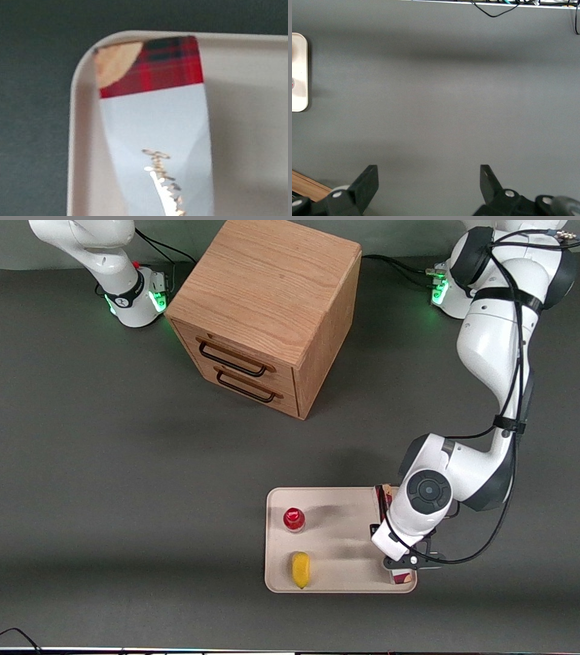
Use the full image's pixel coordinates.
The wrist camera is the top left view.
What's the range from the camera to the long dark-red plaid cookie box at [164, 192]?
Around 5.3 in.

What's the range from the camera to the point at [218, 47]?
Around 9.0 in.

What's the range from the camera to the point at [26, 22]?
Around 9.7 in.

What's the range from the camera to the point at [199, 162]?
Around 5.4 in.

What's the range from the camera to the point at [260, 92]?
Around 8.8 in.

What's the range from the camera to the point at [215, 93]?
Around 8.9 in.

